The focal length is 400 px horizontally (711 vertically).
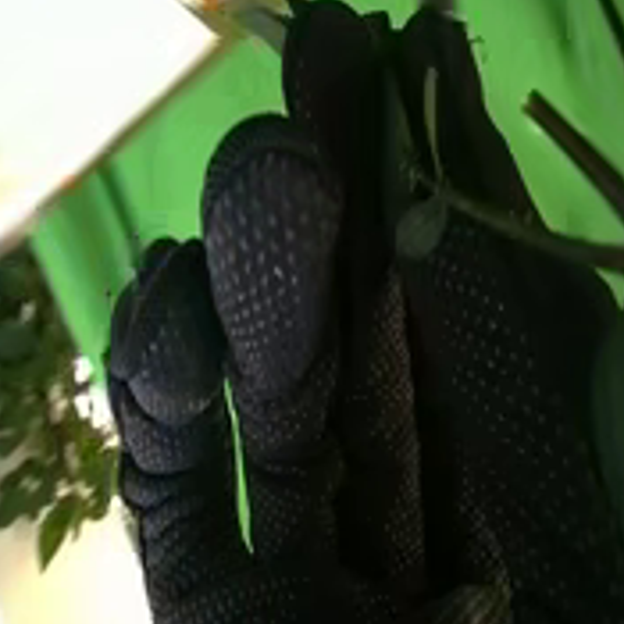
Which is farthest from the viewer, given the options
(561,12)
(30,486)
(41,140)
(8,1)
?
(30,486)

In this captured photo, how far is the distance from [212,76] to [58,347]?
204.0cm

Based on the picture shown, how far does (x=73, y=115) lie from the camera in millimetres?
272

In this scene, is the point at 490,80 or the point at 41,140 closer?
the point at 41,140

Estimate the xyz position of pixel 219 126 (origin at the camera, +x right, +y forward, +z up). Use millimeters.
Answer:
(-278, 1250, 316)

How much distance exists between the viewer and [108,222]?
51.41 inches

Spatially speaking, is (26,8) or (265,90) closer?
(26,8)

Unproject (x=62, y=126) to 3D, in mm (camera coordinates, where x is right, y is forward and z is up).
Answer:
(-163, 276, 68)

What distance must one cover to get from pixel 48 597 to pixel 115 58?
3.242 m

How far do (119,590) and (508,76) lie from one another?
337.3 centimetres

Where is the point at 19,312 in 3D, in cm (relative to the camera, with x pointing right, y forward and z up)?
(-178.3, 259.0, -0.1)

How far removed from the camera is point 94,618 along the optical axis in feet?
9.985

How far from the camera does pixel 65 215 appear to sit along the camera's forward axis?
1.282 meters

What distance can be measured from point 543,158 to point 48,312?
2.788 metres

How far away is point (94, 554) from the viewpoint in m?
3.085

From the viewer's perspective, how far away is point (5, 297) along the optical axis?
2.562 metres

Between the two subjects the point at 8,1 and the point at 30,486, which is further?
the point at 30,486

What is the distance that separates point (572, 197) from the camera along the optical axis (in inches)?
46.90

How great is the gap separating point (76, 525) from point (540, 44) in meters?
3.136

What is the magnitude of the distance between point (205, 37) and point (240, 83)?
3.114 ft

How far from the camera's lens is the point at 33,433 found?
2.627 m

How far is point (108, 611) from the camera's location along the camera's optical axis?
3144mm

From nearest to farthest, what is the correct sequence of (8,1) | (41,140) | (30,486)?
1. (8,1)
2. (41,140)
3. (30,486)
